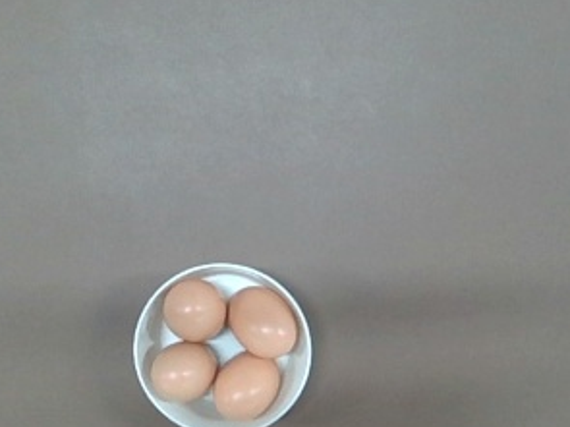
What's the straight distance from the spot at pixel (93, 167) over to the white bowl at (151, 387)? 16.1 cm
Quick one: depth of the white bowl at (151, 387)? 49.7 cm
How far into the scene is the spot at pixel (406, 163), counting from the camera? 53.4 cm
What distance is the spot at pixel (439, 87) from the camera at? 53.3 cm
What's the camera's distance to the spot at pixel (464, 51)? 53.2 cm
the depth at the spot at pixel (93, 167)? 53.2 cm
